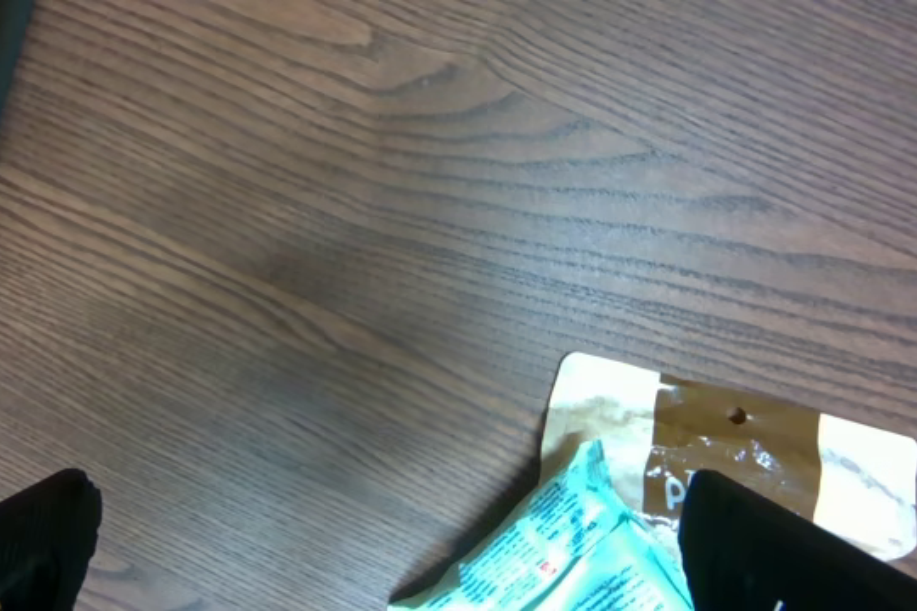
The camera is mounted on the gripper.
How far is the teal packet near (573, 557) from the fingertips, broken down into sideways, up-down and forward-back? Right by 7.9 centimetres / down by 11.7 centimetres / forward by 8.5 centimetres
You're trying to reach the brown-and-white packet near (829, 465). Move left or right? Right
